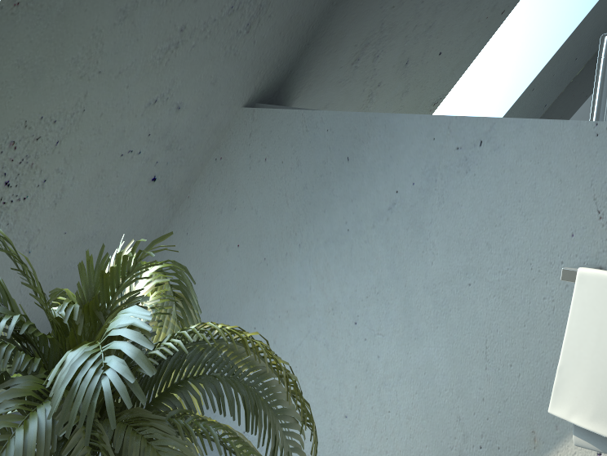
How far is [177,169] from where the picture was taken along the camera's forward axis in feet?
8.65

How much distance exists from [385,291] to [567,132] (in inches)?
28.2

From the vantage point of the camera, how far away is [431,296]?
211cm

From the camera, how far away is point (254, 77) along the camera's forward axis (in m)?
2.52

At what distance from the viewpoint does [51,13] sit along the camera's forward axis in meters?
1.90

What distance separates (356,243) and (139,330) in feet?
3.52

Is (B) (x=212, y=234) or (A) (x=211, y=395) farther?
(B) (x=212, y=234)

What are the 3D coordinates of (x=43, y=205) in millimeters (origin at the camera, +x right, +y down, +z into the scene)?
(-832, -71, 2383)

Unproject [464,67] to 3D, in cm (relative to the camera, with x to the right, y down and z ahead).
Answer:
(48, -48, 217)

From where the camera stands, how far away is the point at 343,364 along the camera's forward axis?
2311mm

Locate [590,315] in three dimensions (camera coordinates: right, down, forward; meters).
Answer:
(0.65, 0.20, 1.61)

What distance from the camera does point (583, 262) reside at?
1.82 meters

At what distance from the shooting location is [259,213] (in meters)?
2.54

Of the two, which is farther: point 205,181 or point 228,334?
point 205,181

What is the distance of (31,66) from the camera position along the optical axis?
6.50 ft

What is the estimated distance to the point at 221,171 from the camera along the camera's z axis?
2.66 m

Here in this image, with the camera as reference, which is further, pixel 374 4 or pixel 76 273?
pixel 76 273

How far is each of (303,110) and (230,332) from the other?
1092 mm

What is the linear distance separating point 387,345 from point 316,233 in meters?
0.44

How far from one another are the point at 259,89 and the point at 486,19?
33.1 inches

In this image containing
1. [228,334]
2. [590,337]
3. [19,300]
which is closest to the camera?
[228,334]

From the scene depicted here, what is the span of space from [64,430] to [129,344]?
187 mm

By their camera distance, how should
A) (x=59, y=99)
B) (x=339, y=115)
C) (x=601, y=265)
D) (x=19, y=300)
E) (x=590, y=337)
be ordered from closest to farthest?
(x=590, y=337) < (x=601, y=265) < (x=59, y=99) < (x=339, y=115) < (x=19, y=300)
